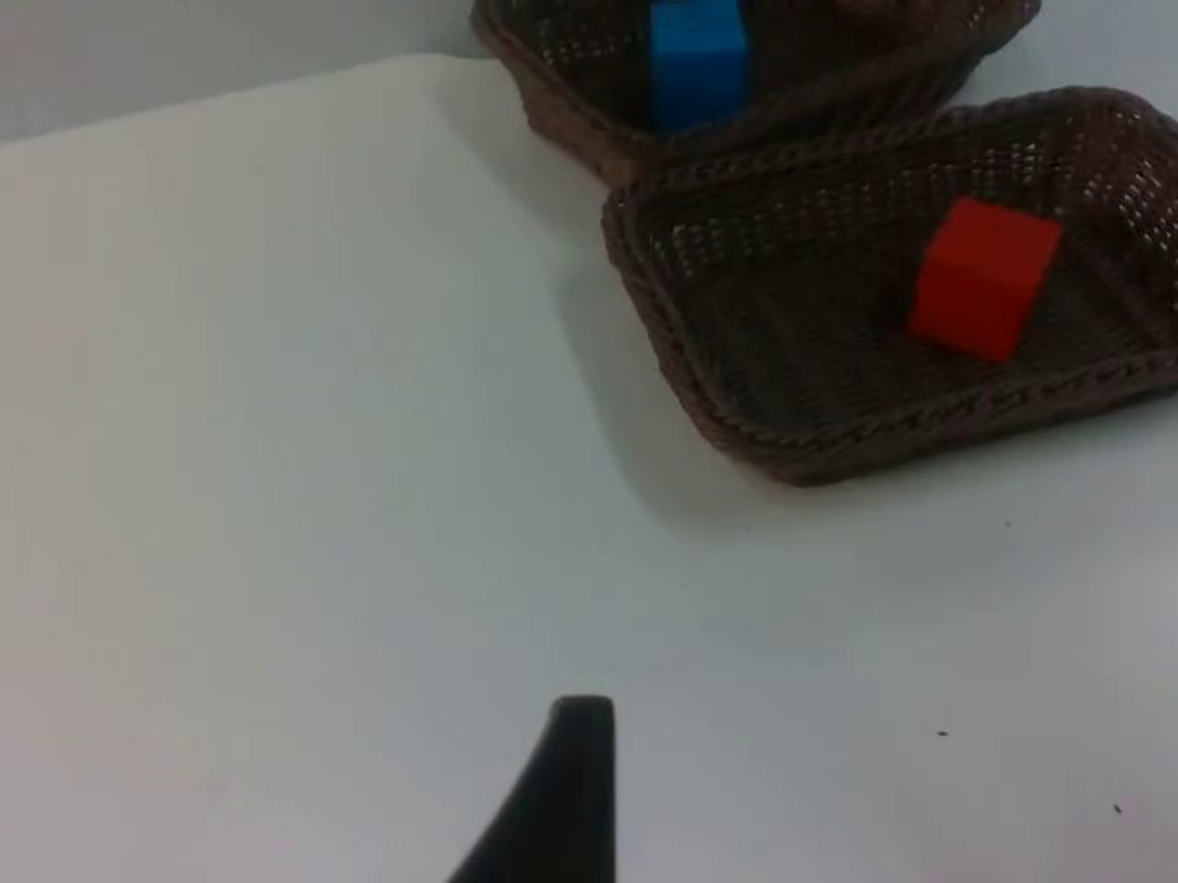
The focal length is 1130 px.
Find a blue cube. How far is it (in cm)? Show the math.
Position in the image: (696, 35)
Endpoints: (652, 66), (748, 66)
Span in the image = 748 − 652 = 96 px
Physical span ≈ 5.2 cm
Distance = focal length × physical span / span in the image = 1130 × 5.2 / 96 = 61.2 cm
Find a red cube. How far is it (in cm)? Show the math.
Position in the image: (987, 262)
Endpoints: (959, 348), (1005, 208)
Span in the image = √((1005 − 959)² + (348 − 208)²) = 147 px
Physical span ≈ 6.7 cm
Distance = focal length × physical span / span in the image = 1130 × 6.7 / 147 = 51.5 cm
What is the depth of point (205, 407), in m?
0.55
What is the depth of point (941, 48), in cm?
61.3
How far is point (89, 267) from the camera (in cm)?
61.6
